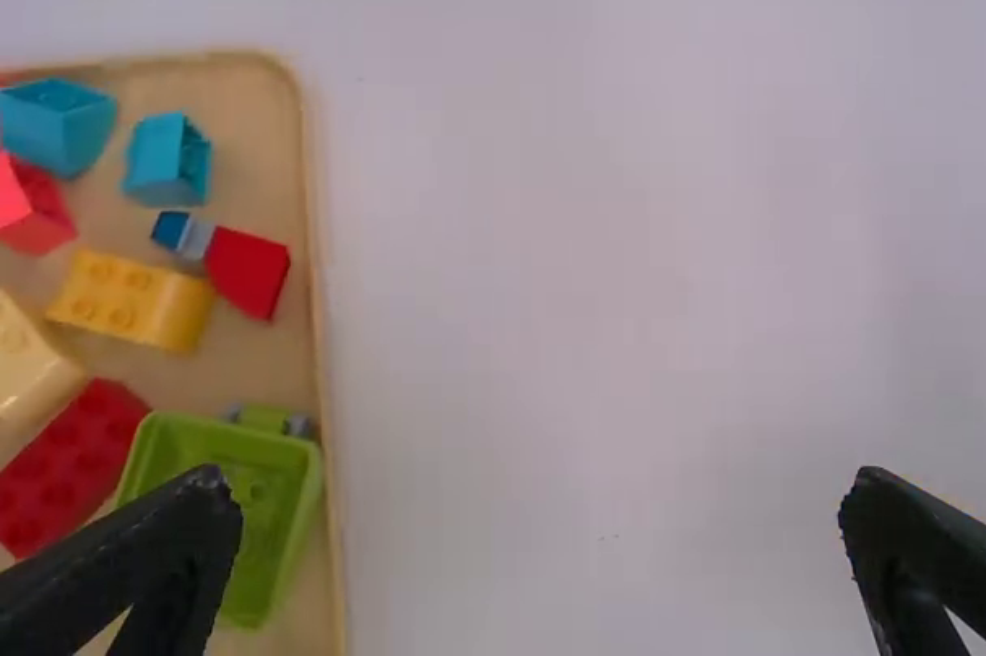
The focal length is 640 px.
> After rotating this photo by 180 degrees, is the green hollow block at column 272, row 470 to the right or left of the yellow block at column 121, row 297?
left
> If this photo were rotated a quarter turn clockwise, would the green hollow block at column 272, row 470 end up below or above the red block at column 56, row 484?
below
